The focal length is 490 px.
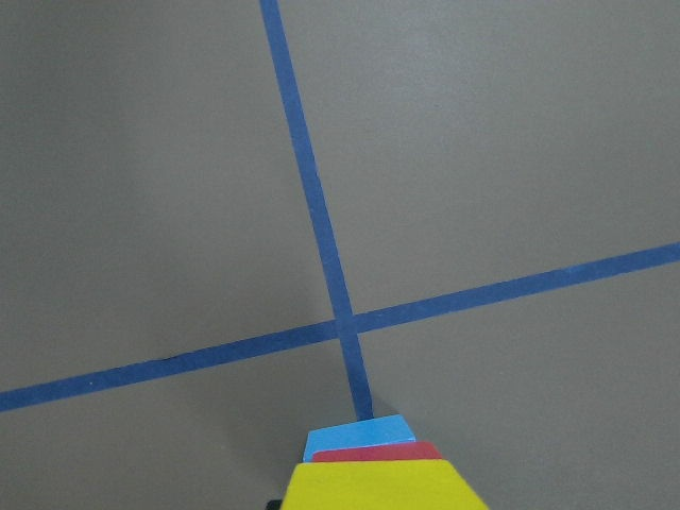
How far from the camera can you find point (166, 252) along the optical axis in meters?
0.27

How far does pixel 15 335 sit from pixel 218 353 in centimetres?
10.9

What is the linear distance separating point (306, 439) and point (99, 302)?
132mm

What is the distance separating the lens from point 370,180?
0.27 m

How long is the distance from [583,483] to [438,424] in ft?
0.27

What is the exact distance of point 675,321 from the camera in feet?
0.86

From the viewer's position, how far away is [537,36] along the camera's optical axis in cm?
27.8

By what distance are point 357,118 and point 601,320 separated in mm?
171

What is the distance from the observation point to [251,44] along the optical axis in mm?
277

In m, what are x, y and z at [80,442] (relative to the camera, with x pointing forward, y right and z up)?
(0.256, -0.135, -0.096)

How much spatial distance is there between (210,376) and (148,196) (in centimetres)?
10.3

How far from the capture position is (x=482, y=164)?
0.888 ft

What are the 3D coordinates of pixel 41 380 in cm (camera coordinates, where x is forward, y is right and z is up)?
(25.9, -15.7, -6.5)

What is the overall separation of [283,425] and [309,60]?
20.0 cm

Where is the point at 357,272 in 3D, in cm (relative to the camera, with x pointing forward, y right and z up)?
(26.5, 0.9, -0.8)

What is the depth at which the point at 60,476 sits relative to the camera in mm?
254

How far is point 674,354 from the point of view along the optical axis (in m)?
0.26

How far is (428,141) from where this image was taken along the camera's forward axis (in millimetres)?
272
